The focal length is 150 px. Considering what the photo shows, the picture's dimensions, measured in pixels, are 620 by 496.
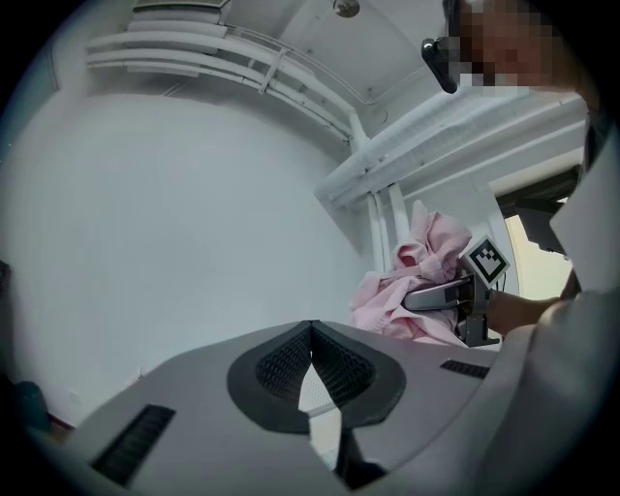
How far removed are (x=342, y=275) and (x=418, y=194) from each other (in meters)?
0.904

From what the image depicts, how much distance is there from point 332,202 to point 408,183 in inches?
26.80

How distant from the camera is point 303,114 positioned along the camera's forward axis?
4.672 feet

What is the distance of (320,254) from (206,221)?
2.554 ft

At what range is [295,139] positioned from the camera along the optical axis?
4.053 ft

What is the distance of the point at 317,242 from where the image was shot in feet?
3.622

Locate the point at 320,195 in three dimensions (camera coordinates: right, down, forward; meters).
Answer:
(0.083, -0.454, 1.188)

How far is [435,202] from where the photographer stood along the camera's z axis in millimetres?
851

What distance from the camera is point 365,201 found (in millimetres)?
1380

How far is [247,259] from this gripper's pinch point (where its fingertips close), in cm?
77.6

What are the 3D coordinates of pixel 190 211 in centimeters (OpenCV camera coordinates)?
(-66.0, -20.6, 66.1)

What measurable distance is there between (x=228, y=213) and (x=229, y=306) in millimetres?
524

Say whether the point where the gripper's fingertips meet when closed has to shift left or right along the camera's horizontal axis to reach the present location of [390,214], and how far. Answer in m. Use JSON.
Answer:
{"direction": "right", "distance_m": 0.595}

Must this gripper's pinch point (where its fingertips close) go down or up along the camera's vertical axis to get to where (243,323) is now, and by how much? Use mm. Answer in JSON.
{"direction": "down", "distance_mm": 348}

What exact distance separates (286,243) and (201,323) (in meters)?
0.668

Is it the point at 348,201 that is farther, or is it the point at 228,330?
the point at 348,201

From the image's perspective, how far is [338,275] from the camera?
3.780ft

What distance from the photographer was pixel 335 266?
3.786 ft

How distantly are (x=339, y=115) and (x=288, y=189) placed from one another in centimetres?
97.6

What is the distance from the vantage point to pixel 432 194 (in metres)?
0.870

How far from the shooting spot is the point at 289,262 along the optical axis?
938 millimetres

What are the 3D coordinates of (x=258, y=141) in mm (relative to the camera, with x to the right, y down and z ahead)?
(-422, -870, 994)

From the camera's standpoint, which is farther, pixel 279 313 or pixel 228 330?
pixel 279 313

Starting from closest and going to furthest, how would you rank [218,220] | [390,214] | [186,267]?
[186,267], [218,220], [390,214]

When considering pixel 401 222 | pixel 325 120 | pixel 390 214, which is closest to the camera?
pixel 401 222

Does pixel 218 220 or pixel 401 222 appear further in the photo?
pixel 401 222

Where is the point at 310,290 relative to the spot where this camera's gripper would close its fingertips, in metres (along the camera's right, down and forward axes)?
(-0.007, 0.230, 0.871)
